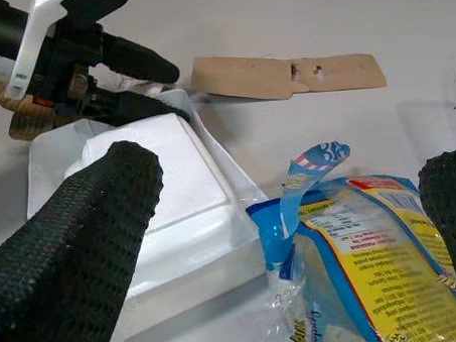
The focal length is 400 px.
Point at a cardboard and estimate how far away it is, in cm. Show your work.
Location: (274, 79)
Endpoints: (191, 79), (383, 76)
Size in the image = √((383 − 191)² + (79 − 76)²) = 192 px
Physical size ≈ 15.5 cm
Distance from the camera = focal length × physical size / size in the image = 400 × 15.5 / 192 = 32.3 cm
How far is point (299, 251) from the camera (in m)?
0.16
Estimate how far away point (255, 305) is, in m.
0.17
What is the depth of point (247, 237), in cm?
17.3
